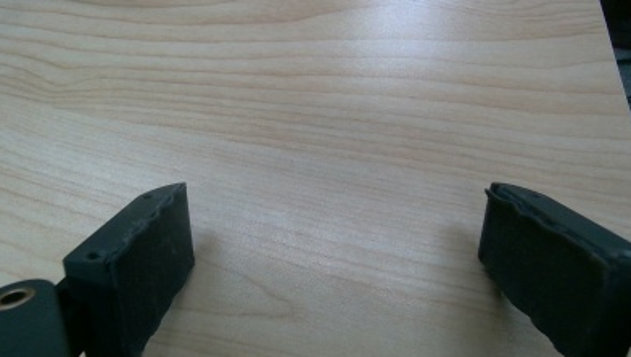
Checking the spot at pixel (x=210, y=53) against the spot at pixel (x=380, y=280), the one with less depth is the spot at pixel (x=380, y=280).
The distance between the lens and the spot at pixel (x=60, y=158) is 5 inches.
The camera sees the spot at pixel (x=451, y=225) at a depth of 4 inches.
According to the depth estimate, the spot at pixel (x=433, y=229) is 4 inches from the camera.
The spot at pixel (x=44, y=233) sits 4 inches from the camera.
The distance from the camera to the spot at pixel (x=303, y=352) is 3 inches.
